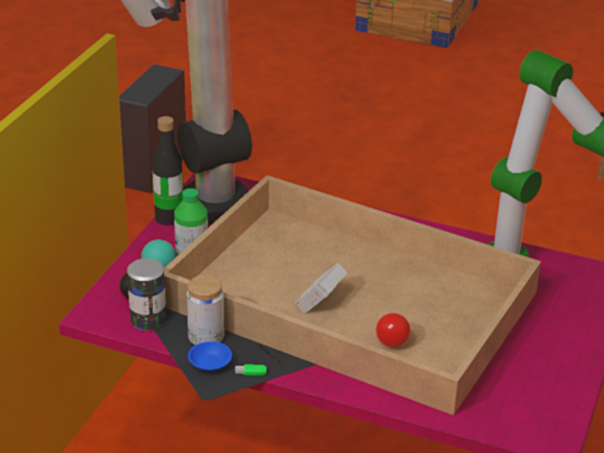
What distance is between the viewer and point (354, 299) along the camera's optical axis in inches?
98.07

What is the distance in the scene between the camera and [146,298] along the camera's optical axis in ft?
7.731

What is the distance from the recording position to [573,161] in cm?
414.4

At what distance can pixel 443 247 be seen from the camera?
2567 millimetres

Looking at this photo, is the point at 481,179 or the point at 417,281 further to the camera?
the point at 481,179

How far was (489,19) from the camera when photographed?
500.2cm

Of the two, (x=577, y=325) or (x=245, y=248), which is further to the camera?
(x=245, y=248)

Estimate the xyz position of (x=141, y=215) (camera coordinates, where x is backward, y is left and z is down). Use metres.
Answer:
(-3.834, 0.470, -0.032)

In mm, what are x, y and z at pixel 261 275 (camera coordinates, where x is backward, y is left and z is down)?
(-2549, 78, 94)

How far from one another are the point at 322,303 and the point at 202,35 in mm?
560

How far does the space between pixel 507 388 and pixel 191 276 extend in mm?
642

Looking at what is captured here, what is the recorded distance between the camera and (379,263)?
8.496 feet

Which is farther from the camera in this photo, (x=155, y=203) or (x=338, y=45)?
(x=338, y=45)

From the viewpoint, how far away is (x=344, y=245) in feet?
8.655

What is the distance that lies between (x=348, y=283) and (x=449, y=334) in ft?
0.774

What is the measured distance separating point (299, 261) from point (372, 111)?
1865 mm

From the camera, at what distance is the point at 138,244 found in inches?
103.58
